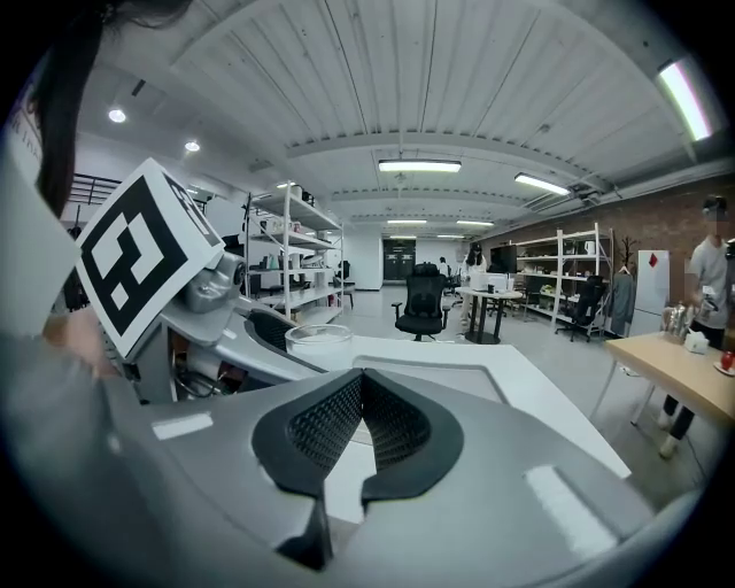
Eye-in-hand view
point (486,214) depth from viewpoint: 439 cm.
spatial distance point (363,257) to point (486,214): 398 cm.
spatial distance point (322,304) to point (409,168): 296 cm.
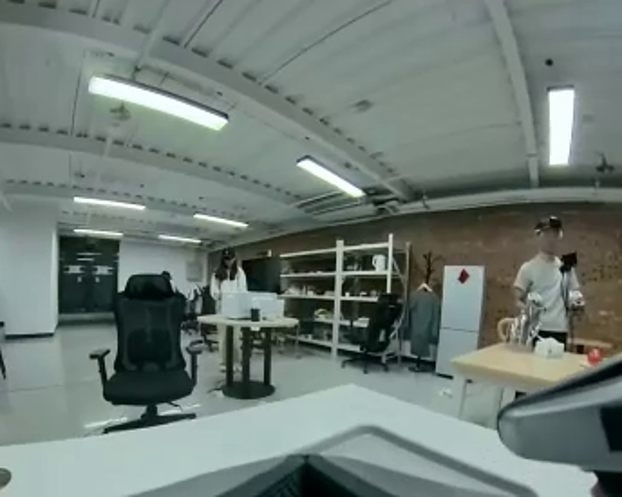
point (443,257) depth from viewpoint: 384 cm.
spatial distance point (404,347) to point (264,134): 348 cm.
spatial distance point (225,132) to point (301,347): 350 cm.
